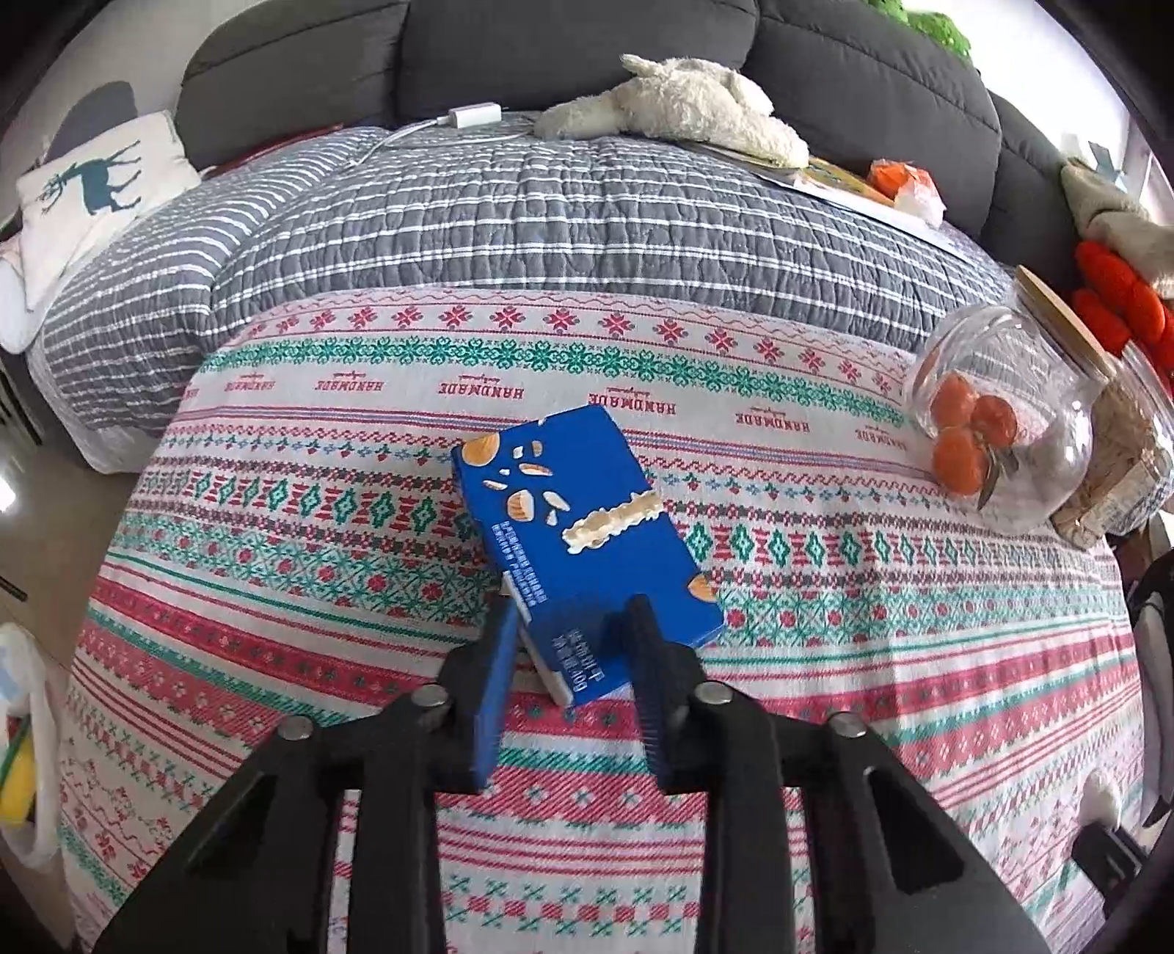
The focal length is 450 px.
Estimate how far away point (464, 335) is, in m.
0.221
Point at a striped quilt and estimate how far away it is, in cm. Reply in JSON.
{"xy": [513, 213], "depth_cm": 25.1}
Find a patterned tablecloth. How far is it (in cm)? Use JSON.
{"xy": [843, 660], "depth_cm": 14.4}
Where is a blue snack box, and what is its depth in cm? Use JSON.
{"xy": [579, 535], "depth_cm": 14.3}
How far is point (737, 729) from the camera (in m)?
0.067
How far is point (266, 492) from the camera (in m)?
0.168
